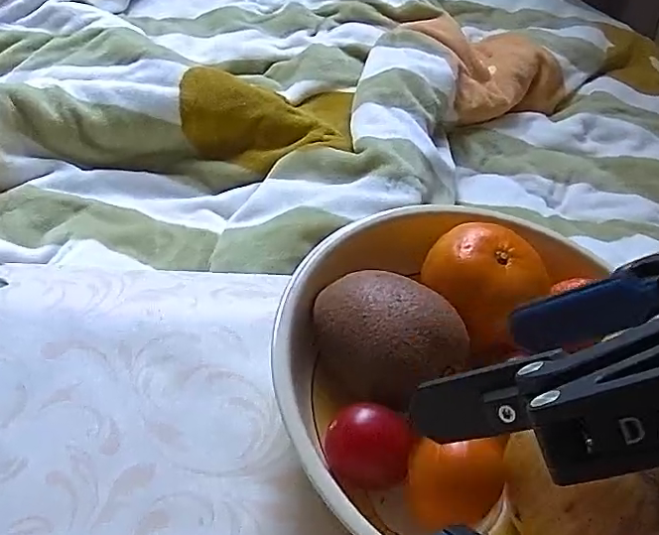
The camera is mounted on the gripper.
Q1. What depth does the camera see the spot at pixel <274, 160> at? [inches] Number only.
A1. 25.9

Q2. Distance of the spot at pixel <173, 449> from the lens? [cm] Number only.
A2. 26.2

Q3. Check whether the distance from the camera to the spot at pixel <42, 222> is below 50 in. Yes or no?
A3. Yes.

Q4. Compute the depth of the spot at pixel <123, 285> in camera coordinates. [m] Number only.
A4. 0.321

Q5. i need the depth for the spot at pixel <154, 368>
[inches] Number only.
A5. 11.2

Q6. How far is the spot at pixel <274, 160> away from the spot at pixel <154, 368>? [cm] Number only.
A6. 39.8

